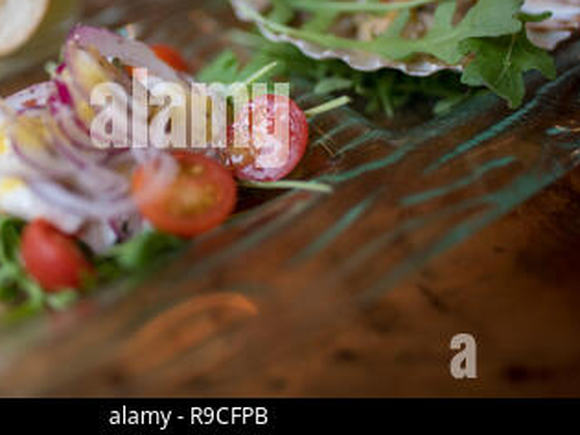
Say which is more distant from the camera: the appetizer portion @ x=94, y=170 or the scallop shell @ x=369, y=61. Reply in plain English.

The scallop shell is further.

How far is the cherry tomato half @ x=186, y=196 away from the appetizer portion @ x=94, y=170? Reply in plain English.

About 1.0 in, straight-line.

What is the distance between the camera and the spot at pixel x=266, y=253? Reply in plain English.

Looks like 9.6 in.

Out of the spot at pixel x=545, y=34 and the cherry tomato half @ x=186, y=196, which is closer in? Reply in plain English.

That's the cherry tomato half @ x=186, y=196.

How far from the green herb garnish @ x=4, y=249 is the scallop shell @ x=369, y=61? Reply in plain English.

About 5.0 in apart.

How far apart, point to point, are the spot at pixel x=407, y=194 and the spot at pixel x=545, y=34? Reply in plain English.

The distance is about 3.4 in.

